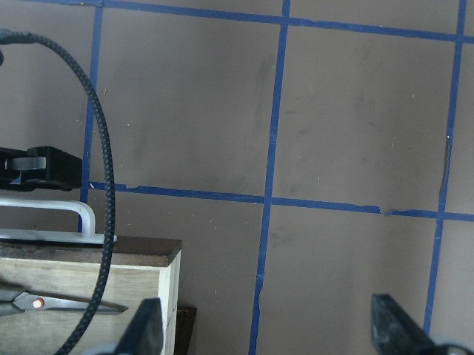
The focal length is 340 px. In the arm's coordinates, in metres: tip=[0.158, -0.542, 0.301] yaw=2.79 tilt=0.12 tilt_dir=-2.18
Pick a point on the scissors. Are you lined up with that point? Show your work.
Scissors: pixel (17, 301)
Spot straight below the gripper: (242, 225)
Offset right in the picture ≈ -0.227 m
Offset up in the picture ≈ -0.055 m
Picture right, in the arm's axes = (cos(yaw), sin(yaw)) = (cos(2.79), sin(2.79)) = (-0.939, 0.344)
Picture up, in the arm's axes = (-sin(yaw), cos(yaw)) = (-0.344, -0.939)
Move = offset right * picture right + offset up * picture up = -0.227 * (-0.939, 0.344) + (-0.055) * (-0.344, -0.939) = (0.232, -0.026) m
Target = tip + move = (0.158, -0.542) + (0.232, -0.026) = (0.390, -0.568) m
Length of the move = sqrt(0.232^2 + (-0.026)^2) = 0.233 m
Lined up (within 0.02 m)? 0.233 >= 0.02, so no
